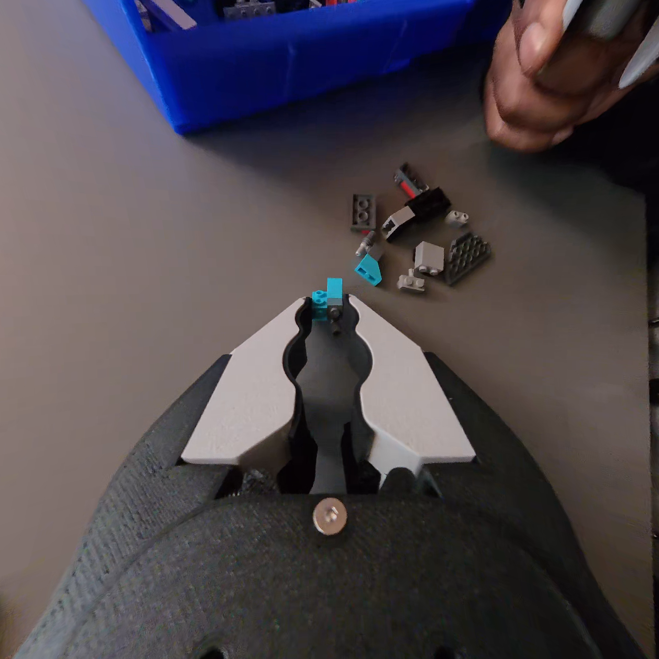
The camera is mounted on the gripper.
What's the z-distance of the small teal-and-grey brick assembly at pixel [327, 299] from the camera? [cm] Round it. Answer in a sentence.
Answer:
The camera is 14 centimetres from the small teal-and-grey brick assembly at pixel [327, 299].
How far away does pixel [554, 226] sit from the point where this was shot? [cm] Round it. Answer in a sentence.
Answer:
The depth is 23 centimetres.
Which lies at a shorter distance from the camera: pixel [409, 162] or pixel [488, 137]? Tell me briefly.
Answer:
Pixel [409, 162].
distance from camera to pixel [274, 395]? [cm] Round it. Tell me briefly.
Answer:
Somewhere near 8 centimetres.
